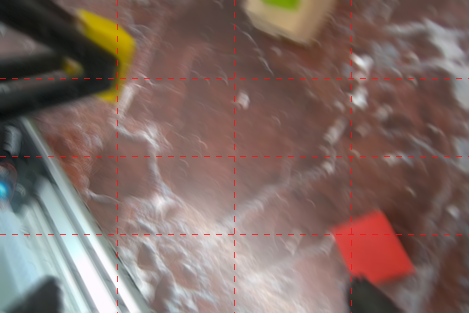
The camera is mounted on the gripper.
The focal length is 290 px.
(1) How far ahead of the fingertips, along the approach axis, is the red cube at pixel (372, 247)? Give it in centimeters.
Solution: 5.2 cm.
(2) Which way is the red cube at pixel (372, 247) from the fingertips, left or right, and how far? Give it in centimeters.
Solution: 9.7 cm to the right.
